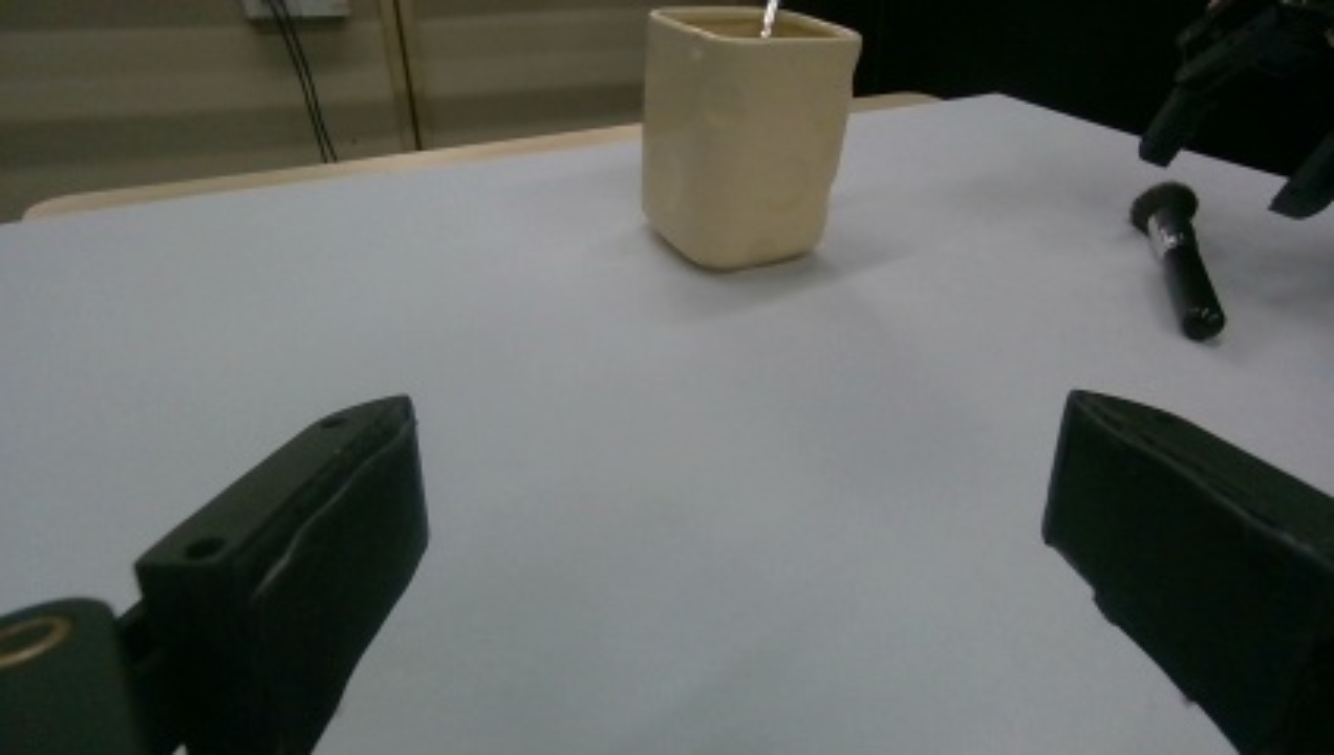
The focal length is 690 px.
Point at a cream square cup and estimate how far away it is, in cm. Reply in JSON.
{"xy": [747, 95], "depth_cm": 28.7}
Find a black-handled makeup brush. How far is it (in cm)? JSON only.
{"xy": [1165, 209], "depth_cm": 40.4}
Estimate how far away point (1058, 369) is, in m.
0.292
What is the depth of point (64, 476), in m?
0.211
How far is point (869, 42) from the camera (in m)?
1.453
